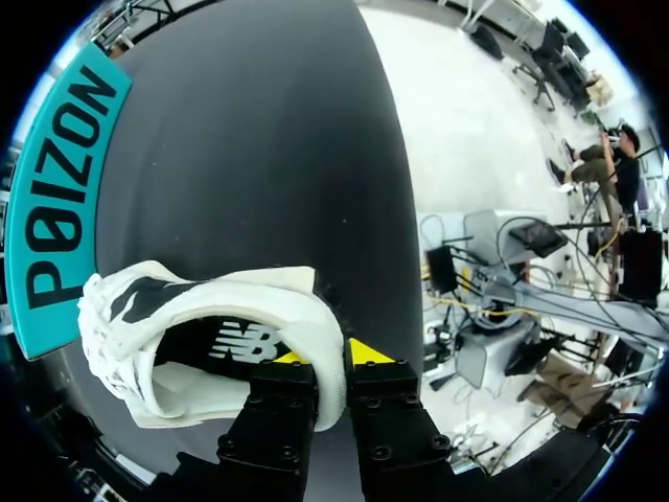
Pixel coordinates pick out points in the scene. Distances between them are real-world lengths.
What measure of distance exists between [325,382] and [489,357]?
0.931 meters

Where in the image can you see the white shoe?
(209, 315)

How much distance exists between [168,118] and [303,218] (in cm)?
21.5

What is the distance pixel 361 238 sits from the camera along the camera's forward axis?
0.183m

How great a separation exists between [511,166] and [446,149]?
0.575m

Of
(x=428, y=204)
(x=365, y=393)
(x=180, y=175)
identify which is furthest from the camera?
(x=428, y=204)

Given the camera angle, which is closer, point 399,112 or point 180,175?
point 180,175

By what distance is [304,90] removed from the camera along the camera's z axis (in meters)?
0.177

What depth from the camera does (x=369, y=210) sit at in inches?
7.22

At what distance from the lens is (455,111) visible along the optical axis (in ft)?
3.273

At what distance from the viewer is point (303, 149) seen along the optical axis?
17.8 centimetres

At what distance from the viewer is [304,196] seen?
0.179m

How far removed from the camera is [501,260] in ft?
2.171

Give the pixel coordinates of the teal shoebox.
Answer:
[56,189]

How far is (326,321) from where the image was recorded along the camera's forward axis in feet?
0.344

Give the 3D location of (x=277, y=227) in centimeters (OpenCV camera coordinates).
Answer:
(-4.8, -2.4, 17.8)

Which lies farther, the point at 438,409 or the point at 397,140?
the point at 438,409

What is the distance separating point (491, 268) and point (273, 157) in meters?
0.884

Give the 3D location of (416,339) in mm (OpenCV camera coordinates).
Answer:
(77, 78, 190)
